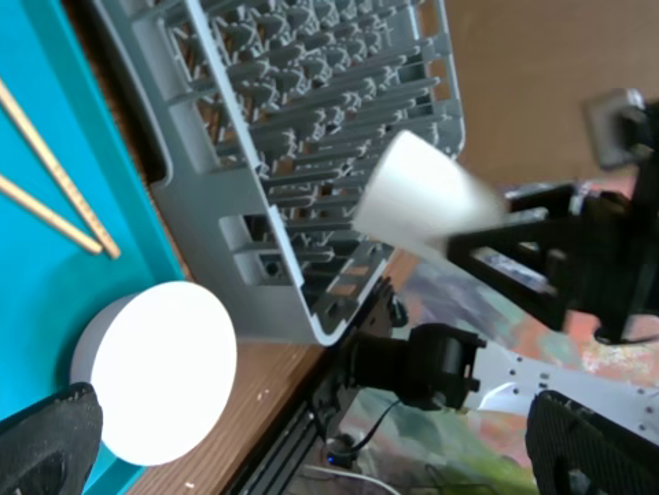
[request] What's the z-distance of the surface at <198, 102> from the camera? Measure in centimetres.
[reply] 29.8 centimetres.
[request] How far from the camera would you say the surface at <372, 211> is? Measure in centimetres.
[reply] 28.8 centimetres.
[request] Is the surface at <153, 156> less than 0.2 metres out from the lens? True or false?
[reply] False.
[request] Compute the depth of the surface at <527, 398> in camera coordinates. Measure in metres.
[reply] 0.429 metres.
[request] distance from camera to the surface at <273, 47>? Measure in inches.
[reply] 17.9 inches.
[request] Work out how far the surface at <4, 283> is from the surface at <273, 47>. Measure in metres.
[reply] 0.331 metres.
